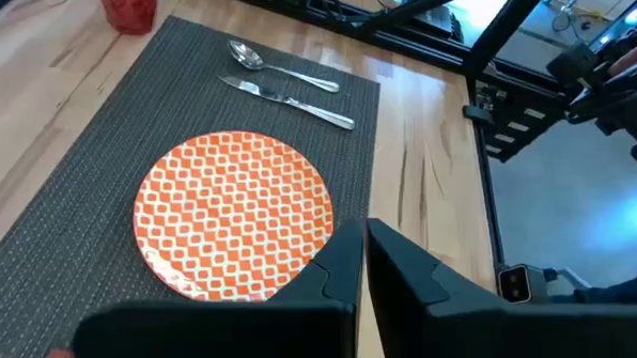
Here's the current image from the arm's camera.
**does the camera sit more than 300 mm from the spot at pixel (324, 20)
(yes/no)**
yes

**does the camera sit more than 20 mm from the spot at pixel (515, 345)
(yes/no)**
yes

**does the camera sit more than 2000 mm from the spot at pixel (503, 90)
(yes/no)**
no

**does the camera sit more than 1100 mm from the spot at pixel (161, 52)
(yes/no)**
no

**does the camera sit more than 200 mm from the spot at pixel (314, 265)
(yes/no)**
no

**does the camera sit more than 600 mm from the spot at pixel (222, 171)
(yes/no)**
no

